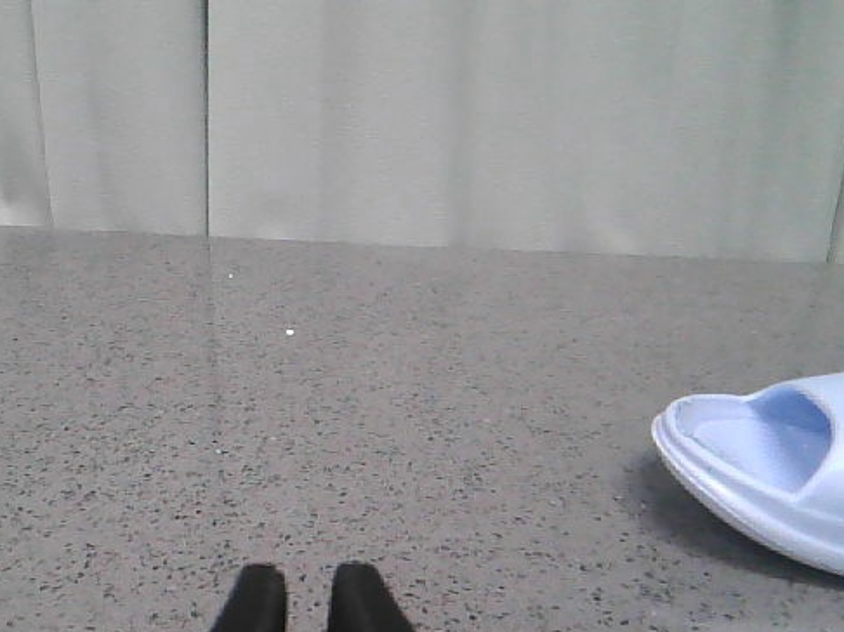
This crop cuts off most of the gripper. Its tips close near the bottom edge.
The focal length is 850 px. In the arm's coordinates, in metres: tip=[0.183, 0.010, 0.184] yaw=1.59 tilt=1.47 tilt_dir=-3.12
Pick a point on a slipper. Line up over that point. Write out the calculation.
Slipper: pixel (777, 460)
Spot straight below the gripper: below the picture
Error right in the picture ≈ 0.159 m
Error up in the picture ≈ 0.157 m
Picture right, in the arm's axes = (cos(yaw), sin(yaw)) = (cos(1.59), sin(1.59)) = (-0.019, 1.000)
Picture up, in the arm's axes = (-sin(yaw), cos(yaw)) = (-1.000, -0.019)
Move = error right * picture right + error up * picture up = 0.159 * (-0.019, 1.000) + 0.157 * (-1.000, -0.019) = (-0.160, 0.156) m
New position = tip + move = (0.183, 0.010) + (-0.160, 0.156) = (0.023, 0.166) m
Distance to move = sqrt((-0.160)^2 + 0.156^2) = 0.223 m
Lined up before the move (within 0.02 m)? 0.223 >= 0.02, so no
